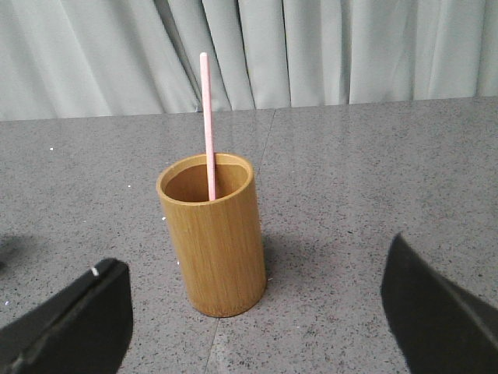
The cup is approximately 8 cm in width.
In camera coordinates, the pink chopstick has a depth of 34 cm.
The cup located at <215, 234> and the pink chopstick located at <205, 62> are 15 cm apart.
